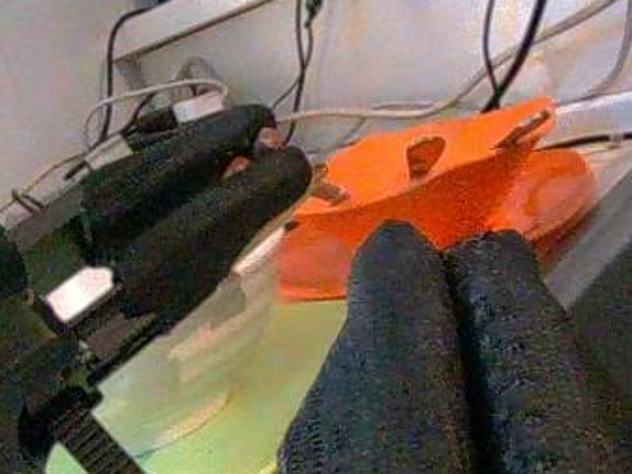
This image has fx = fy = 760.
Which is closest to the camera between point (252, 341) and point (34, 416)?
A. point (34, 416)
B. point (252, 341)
A

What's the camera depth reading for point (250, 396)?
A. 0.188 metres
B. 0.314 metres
B

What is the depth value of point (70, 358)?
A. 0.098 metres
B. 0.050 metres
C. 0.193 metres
C

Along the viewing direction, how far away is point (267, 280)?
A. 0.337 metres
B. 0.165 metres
A

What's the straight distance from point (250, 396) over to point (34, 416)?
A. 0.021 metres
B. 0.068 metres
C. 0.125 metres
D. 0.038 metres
C

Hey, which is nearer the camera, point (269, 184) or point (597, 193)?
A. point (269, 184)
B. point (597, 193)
A

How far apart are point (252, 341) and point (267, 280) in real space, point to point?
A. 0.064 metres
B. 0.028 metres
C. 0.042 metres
B

